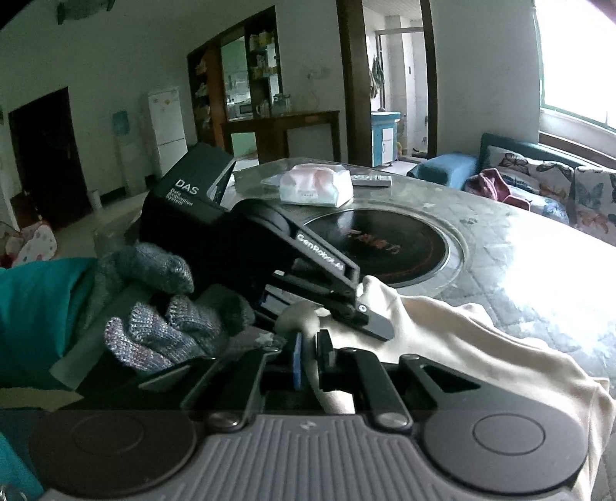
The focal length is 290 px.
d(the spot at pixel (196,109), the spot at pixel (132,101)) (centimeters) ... 110
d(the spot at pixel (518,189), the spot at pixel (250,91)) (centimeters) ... 313
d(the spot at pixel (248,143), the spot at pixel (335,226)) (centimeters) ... 378
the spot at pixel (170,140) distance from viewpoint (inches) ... 140
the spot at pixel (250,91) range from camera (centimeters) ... 303
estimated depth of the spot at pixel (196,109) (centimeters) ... 388
